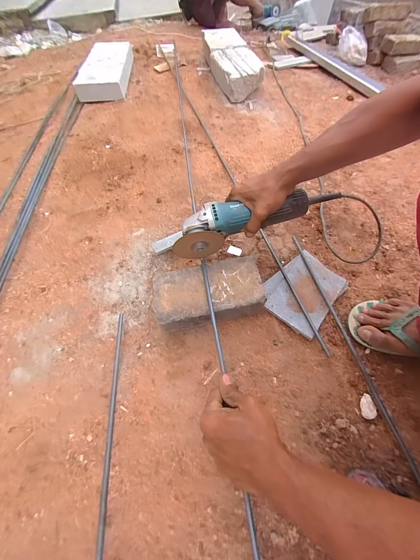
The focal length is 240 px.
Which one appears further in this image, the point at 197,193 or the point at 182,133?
the point at 182,133

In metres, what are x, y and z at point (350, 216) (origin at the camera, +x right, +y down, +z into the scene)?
(0.384, -0.176, 0.597)

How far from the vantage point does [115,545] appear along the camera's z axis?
0.39m

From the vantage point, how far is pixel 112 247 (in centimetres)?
64.2

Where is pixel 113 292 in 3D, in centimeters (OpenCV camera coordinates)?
(-22.0, 2.1, 59.5)

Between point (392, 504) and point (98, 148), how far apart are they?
1079mm

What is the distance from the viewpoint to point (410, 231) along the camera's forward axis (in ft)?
1.83

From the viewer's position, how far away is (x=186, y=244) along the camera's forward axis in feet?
1.45

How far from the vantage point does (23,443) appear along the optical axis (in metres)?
0.46

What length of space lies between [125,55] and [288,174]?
4.401 ft

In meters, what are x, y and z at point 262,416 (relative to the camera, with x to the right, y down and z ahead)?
(0.068, 0.164, 0.318)

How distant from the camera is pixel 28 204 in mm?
754

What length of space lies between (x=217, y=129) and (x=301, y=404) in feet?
2.99

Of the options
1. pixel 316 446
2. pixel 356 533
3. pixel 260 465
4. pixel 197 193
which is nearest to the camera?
pixel 356 533

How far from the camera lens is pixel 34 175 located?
2.641 feet

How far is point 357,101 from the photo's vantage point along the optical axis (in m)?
0.89

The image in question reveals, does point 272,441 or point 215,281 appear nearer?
point 272,441

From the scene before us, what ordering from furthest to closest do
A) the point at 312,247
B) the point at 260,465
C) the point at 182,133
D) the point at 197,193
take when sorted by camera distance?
the point at 182,133 → the point at 197,193 → the point at 312,247 → the point at 260,465

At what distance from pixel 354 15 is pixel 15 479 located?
2.22 m

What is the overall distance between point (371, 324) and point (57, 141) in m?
1.14

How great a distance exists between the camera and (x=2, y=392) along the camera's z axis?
0.52 meters

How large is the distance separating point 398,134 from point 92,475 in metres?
0.69

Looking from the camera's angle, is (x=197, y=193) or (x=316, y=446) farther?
(x=197, y=193)
